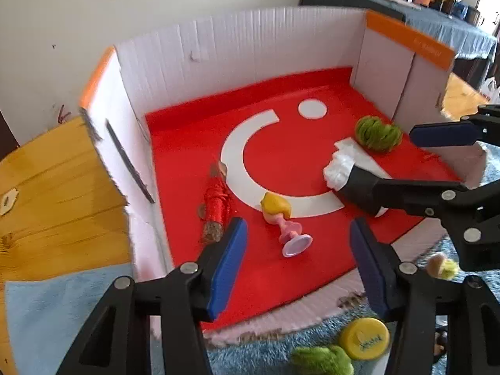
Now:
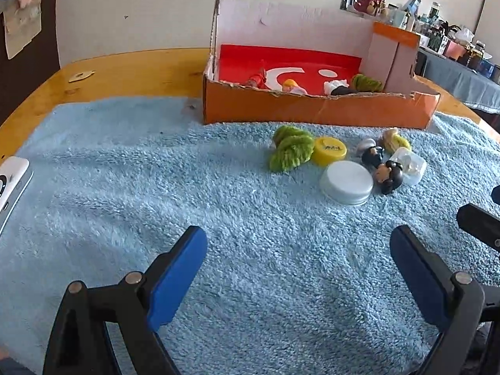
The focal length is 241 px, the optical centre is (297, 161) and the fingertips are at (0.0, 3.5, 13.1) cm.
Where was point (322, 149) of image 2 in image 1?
[360, 352]
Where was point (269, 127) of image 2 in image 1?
[275, 343]
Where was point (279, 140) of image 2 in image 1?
[300, 368]
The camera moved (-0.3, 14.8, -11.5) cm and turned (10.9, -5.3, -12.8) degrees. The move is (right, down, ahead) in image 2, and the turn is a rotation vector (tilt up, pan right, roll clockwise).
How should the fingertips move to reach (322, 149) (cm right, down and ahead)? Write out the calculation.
Match in image 1: (360, 352)
Lens distortion: too large to triangulate
Estimated depth ≈ 19.4 cm
Right of the camera = (x - centre x) * depth / focal length = (322 - 297) * 19.4 / 241 = 2.0 cm
Down from the camera = (y - centre y) * depth / focal length = (149 - 161) * 19.4 / 241 = -1.0 cm
Offset = (right, down, depth) - fingertips = (2.0, -1.0, 19.4) - (0.0, 3.5, 13.1) = (2.0, -4.5, 6.3) cm
Between the fingers? no
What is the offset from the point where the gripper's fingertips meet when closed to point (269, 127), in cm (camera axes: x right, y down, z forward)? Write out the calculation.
Match in image 1: (275, 343)
Lens distortion: too large to triangulate
Estimated depth ≈ 21.2 cm
Right of the camera = (x - centre x) * depth / focal length = (269 - 297) * 21.2 / 241 = -2.5 cm
Down from the camera = (y - centre y) * depth / focal length = (127 - 161) * 21.2 / 241 = -3.0 cm
Offset = (right, down, depth) - fingertips = (-2.5, -3.0, 21.2) - (0.0, 3.5, 13.1) = (-2.5, -6.5, 8.1) cm
Between the fingers? no
